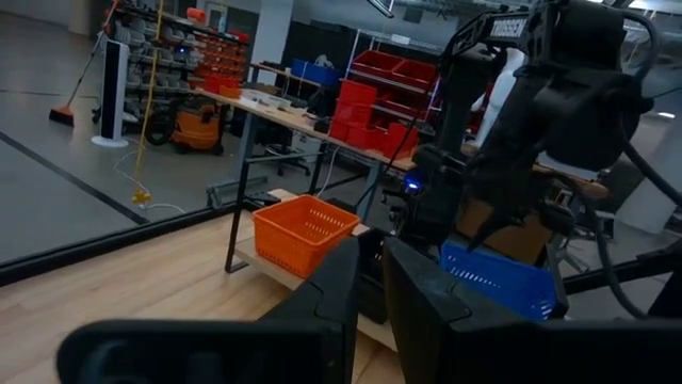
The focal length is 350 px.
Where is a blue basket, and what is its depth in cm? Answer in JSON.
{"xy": [515, 283], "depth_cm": 50.1}
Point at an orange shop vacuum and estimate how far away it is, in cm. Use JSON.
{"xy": [185, 127], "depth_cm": 352.1}
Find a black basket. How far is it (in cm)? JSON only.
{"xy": [368, 239], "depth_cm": 54.4}
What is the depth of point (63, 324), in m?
0.366
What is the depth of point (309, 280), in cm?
7.5
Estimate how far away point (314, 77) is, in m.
4.468
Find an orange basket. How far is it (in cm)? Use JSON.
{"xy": [302, 225], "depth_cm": 60.7}
